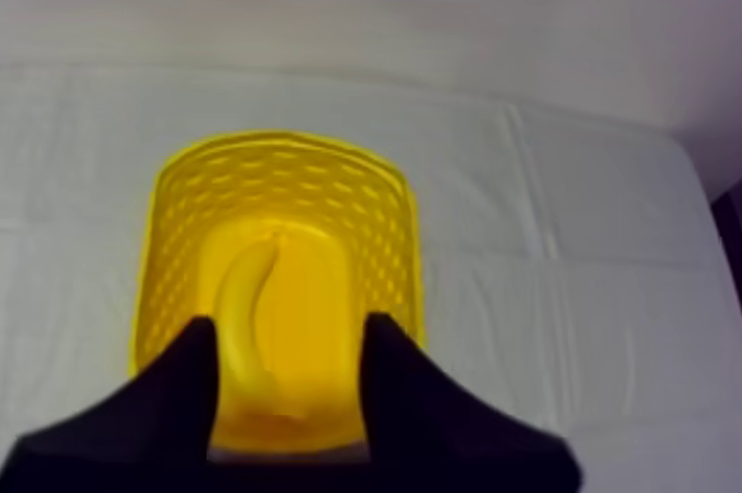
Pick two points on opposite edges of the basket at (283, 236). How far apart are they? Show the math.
Actual span: about 17.3 cm
Edges: (141, 280), (421, 305)
Apparent span = sqrt((421 - 141)^2 + (305 - 280)^2) = 281 px
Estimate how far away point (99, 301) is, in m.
0.41
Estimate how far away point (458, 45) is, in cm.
50.4
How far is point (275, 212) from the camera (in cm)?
44.5
